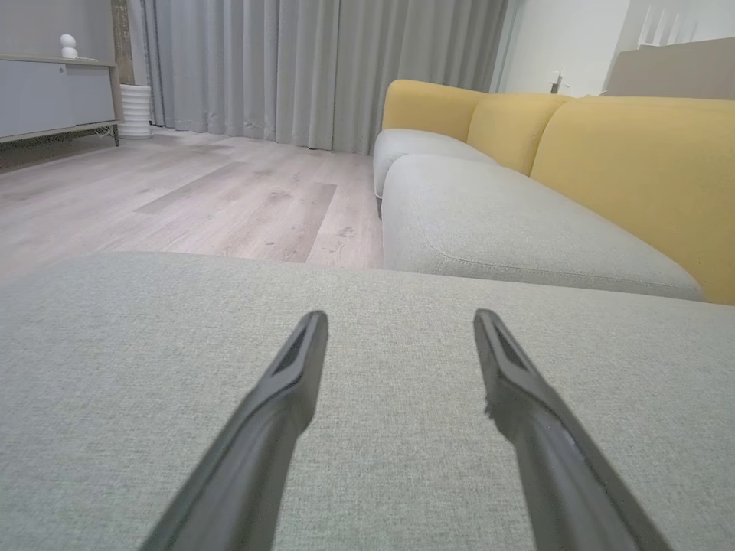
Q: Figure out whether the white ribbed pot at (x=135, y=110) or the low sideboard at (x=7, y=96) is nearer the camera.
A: low sideboard
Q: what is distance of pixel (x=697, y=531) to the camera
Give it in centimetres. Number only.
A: 16.8
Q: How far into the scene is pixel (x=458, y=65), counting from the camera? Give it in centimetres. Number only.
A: 332.1
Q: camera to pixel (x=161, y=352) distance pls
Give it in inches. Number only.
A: 10.3
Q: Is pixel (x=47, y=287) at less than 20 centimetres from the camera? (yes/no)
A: No
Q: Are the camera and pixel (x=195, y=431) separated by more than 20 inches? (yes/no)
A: No
